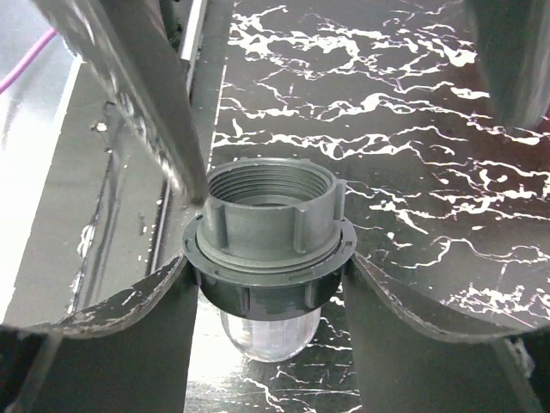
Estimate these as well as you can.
distance from camera to the spot at column 55, row 143: 35.4 cm
lens-to-spot at column 461, row 62 distance: 41.4 cm
the spot at column 498, row 132–the spot at column 55, row 143 distance: 49.5 cm
the spot at column 241, row 54 to the spot at column 206, row 385 dist: 35.7 cm
far object the spot at column 206, row 385 vs the spot at column 241, row 54: The spot at column 241, row 54
the spot at column 498, row 132 camera range: 38.8 cm
